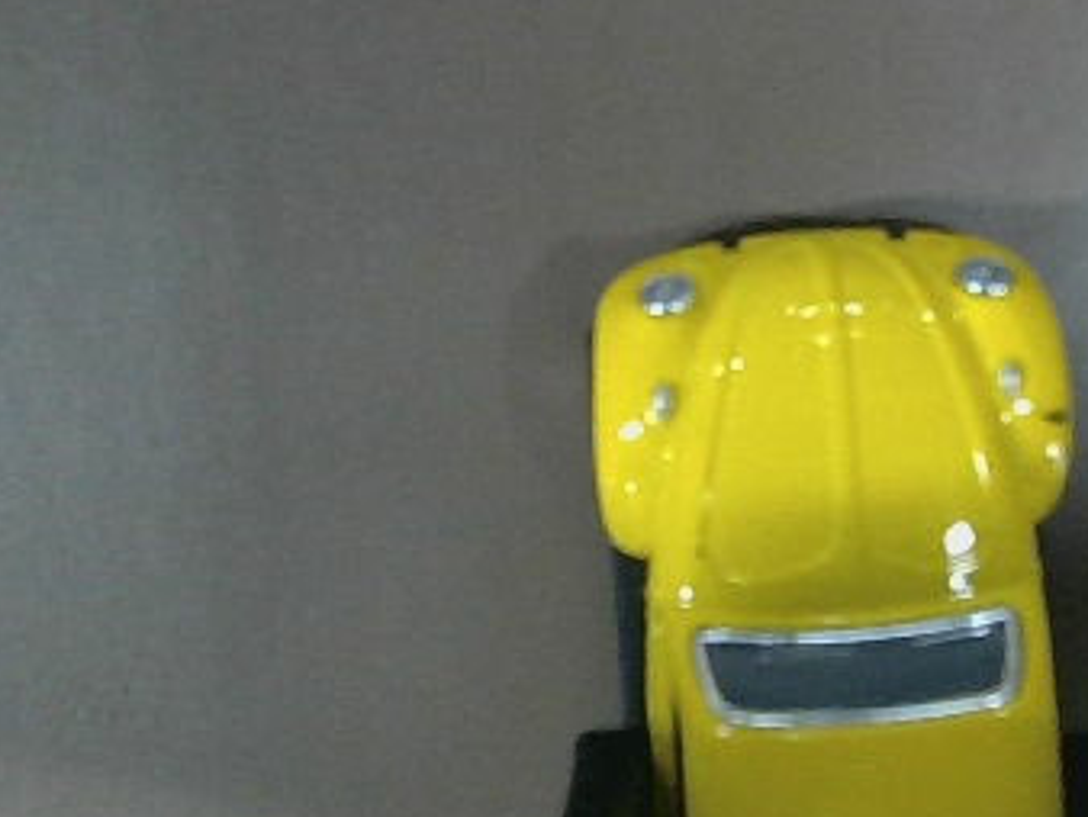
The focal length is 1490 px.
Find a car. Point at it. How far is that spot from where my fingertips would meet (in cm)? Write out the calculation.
Where the fingertips would meet: pixel (870, 807), depth ≈ 16.0 cm
Car: pixel (832, 609), depth ≈ 13.6 cm
Forward = object depth - fingertip depth = 13.6 - 16.0 = -2.4 cm
Right of the fingertips ≈ -0.5 cm
Down from the fingertips ≈ -2.7 cm
Total distance = √(forward² + right² + down²) = √((-2.4)² + (-0.5)² + (-2.7)²) = 3.6 cm
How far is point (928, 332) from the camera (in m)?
0.14
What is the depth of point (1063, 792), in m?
0.14
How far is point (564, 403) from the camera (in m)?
0.17
